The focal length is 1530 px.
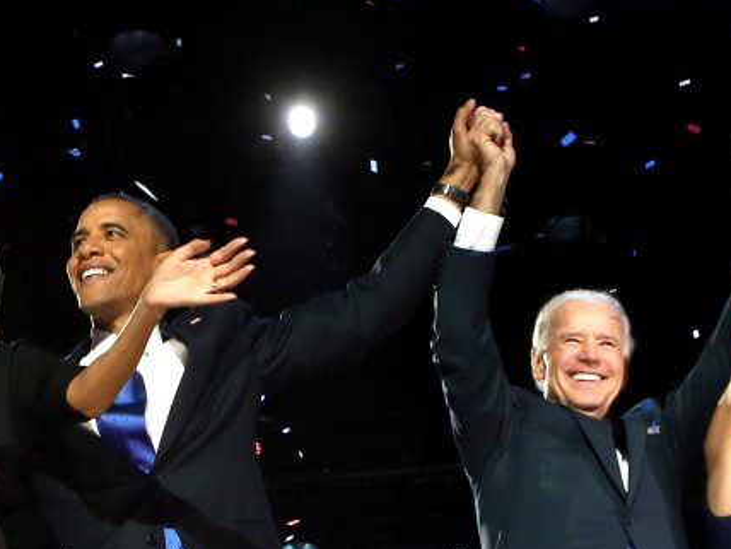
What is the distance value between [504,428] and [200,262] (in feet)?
2.56

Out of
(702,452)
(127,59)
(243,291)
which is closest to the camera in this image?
(702,452)

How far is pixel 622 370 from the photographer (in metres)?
2.87

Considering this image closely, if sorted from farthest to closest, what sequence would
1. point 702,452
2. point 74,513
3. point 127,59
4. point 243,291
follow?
point 243,291, point 127,59, point 702,452, point 74,513

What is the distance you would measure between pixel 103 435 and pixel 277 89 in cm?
378

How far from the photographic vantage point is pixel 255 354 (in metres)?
2.63

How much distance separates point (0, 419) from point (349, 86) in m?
4.01

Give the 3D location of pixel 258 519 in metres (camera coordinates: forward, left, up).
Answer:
(2.40, 0.17, -0.39)

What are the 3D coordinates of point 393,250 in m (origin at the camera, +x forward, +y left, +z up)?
(2.80, -0.05, 0.04)

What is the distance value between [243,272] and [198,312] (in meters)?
0.44

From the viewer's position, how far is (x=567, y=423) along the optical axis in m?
2.74

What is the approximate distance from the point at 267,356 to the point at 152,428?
0.26m

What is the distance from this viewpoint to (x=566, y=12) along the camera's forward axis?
5.65 metres

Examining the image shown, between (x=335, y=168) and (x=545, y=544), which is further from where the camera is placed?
(x=335, y=168)

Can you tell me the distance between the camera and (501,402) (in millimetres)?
2746

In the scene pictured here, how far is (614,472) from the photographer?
265 cm

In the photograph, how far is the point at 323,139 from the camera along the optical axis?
6407 mm

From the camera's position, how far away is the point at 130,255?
276 cm

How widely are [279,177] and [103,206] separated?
3.89 m

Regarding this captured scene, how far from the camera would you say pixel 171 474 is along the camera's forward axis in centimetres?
236

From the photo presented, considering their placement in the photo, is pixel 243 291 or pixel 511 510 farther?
pixel 243 291

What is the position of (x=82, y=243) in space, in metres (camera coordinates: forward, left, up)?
(2.76, 0.51, 0.06)

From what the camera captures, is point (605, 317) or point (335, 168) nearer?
point (605, 317)
